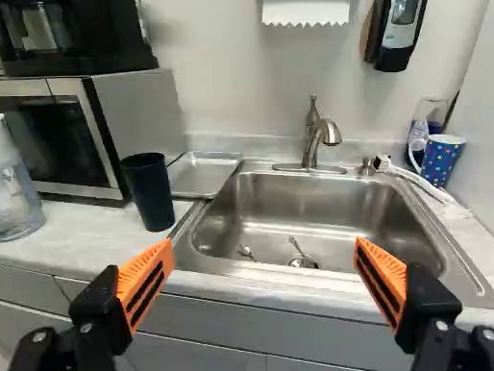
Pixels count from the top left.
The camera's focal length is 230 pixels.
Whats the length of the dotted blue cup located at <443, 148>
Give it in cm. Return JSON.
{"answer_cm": 14.4}
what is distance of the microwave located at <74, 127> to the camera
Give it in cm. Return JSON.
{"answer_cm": 51.9}
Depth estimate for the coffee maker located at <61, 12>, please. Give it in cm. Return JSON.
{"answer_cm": 53.2}
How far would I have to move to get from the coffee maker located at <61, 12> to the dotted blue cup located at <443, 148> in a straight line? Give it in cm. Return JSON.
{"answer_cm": 104.4}
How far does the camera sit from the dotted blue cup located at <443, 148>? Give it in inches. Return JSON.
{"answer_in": 25.1}
